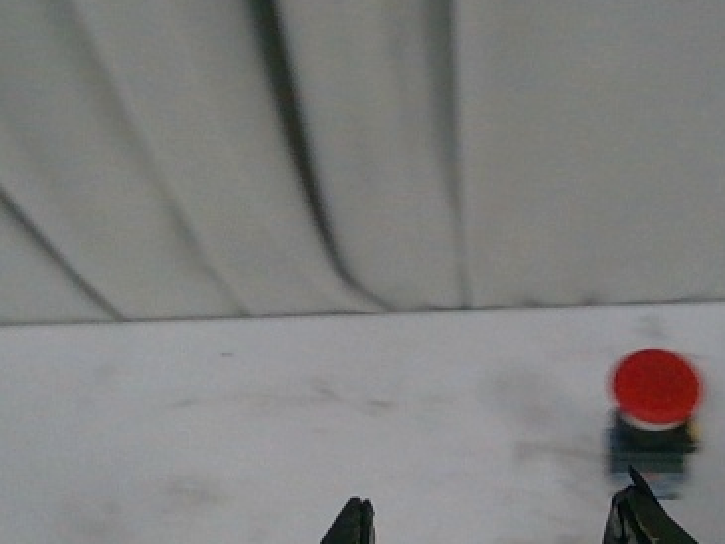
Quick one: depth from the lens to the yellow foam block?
yellow foam block not found

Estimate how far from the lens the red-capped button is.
around 12.5 in

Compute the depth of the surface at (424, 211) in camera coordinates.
around 15.3 in

